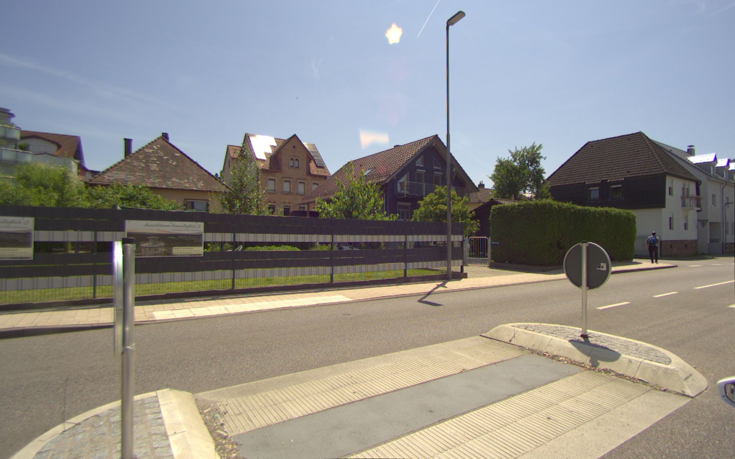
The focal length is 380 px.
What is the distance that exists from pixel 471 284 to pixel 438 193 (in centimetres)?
1167

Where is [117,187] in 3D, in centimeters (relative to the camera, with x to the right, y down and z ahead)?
(-1485, -252, 2216)

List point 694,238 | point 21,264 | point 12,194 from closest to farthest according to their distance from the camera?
point 21,264 → point 12,194 → point 694,238

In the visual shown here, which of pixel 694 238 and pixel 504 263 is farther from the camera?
pixel 694 238

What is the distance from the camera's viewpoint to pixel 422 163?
30.3 meters

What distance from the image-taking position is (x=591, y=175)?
36250mm

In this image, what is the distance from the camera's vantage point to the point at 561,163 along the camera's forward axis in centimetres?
4022

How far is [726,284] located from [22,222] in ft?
58.0

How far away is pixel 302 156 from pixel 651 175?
37305 mm

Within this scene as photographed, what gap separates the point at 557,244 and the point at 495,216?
111 inches

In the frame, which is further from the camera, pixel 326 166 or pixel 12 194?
pixel 326 166

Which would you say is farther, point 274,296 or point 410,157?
point 410,157

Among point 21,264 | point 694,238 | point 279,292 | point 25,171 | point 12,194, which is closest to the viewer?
point 21,264

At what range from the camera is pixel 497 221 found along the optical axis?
17.2 m

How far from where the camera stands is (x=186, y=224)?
7916mm

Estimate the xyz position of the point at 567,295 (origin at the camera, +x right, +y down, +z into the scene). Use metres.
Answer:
(4.82, 1.47, 9.21)

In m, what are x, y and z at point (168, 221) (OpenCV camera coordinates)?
(-4.13, -0.21, 7.71)

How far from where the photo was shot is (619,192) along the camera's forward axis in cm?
3405

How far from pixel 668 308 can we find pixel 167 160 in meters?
30.8

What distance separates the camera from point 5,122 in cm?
4110

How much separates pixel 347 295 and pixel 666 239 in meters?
35.9

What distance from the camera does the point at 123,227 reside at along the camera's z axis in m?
7.27

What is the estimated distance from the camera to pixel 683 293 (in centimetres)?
964
